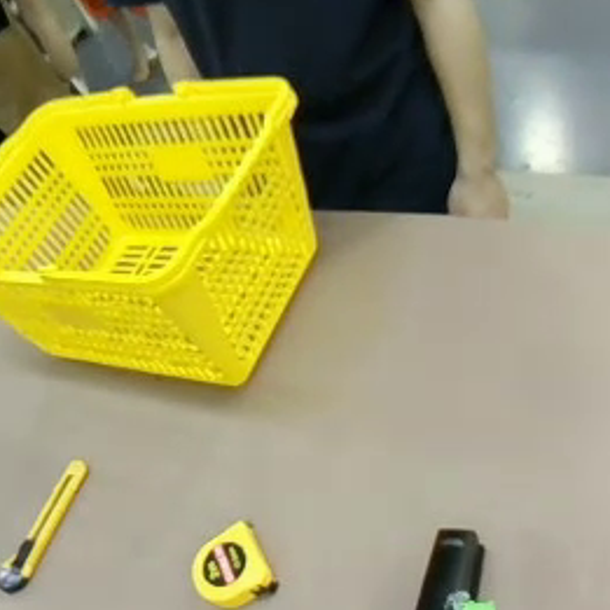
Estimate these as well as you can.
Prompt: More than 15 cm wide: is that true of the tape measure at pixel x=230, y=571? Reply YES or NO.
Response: NO

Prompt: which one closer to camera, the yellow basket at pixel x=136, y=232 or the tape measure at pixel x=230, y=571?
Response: tape measure

